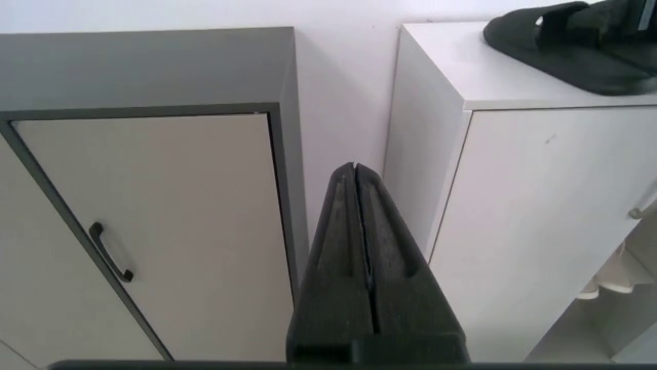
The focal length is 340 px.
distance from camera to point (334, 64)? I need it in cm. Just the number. 56.8
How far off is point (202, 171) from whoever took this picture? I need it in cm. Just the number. 34.9
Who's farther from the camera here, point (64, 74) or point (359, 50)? point (359, 50)
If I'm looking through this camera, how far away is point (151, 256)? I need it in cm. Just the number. 44.0
